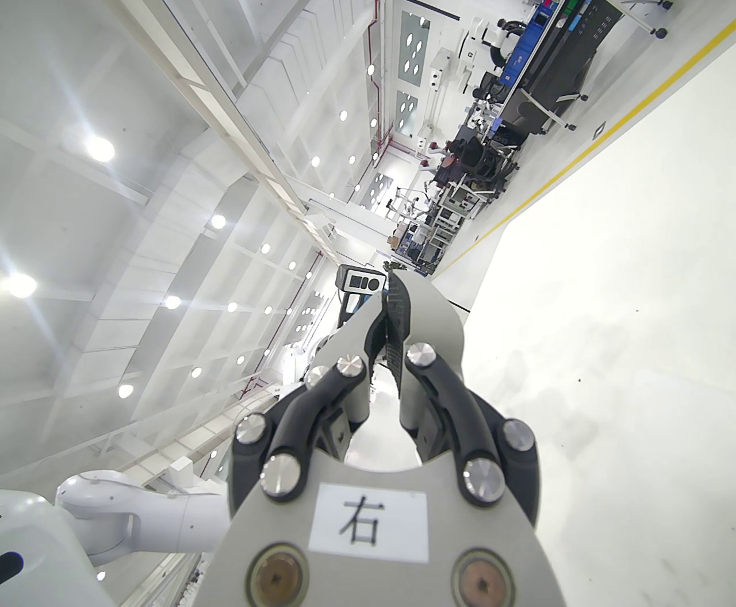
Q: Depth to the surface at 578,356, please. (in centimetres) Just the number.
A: 27.9
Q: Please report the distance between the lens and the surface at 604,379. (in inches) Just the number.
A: 9.2
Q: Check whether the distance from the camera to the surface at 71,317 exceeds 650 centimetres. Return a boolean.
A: False
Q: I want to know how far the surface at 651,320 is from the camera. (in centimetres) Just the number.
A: 21.5
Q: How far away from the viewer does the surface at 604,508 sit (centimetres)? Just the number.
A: 17.8
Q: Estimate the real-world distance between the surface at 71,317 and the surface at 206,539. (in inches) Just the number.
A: 180.0
